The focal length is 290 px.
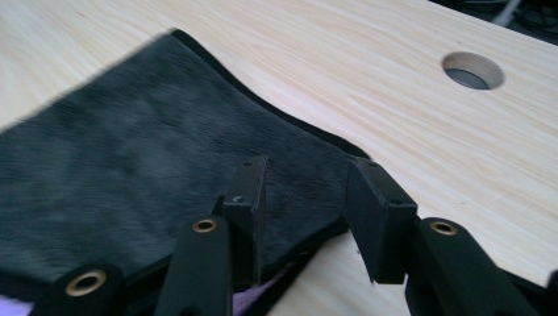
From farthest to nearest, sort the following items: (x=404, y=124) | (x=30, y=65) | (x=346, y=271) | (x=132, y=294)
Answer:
(x=30, y=65), (x=404, y=124), (x=346, y=271), (x=132, y=294)

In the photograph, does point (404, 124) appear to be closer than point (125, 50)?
Yes

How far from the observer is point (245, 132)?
0.187m

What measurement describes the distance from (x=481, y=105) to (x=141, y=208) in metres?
0.247

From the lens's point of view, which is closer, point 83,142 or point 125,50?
point 83,142

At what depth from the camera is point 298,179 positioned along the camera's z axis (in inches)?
6.64

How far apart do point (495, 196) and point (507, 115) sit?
7.7 centimetres

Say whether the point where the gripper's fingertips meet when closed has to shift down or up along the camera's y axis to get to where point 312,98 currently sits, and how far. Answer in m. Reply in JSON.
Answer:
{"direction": "up", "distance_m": 0.052}

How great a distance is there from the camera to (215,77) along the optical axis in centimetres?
20.8

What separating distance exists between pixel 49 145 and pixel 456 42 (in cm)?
33.2

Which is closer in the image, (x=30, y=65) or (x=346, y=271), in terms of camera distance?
(x=346, y=271)

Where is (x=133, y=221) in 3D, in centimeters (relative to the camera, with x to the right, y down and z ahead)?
(-7.7, 3.4, 15.2)

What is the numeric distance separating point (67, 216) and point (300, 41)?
0.221 meters

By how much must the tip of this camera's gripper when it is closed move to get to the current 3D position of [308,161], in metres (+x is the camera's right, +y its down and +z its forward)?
(0.010, -0.004, 0.063)

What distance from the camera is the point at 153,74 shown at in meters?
0.203

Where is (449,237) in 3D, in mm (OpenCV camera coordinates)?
(39, 18, 64)

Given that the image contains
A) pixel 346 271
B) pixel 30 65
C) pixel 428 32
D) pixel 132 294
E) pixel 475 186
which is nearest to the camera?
pixel 132 294

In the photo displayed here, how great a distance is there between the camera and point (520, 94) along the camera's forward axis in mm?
224

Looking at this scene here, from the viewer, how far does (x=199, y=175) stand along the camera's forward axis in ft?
0.555

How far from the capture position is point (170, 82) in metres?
0.204

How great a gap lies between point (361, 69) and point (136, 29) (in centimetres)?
21.4

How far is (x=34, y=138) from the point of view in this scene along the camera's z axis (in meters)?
0.173

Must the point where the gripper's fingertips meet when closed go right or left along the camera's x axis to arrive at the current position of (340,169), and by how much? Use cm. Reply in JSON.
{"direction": "right", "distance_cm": 2.8}

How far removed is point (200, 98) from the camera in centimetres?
20.1

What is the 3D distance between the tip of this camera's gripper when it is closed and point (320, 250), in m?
0.061

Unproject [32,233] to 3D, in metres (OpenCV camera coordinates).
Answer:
(-0.125, 0.038, 0.144)

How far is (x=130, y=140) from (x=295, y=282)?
132 mm
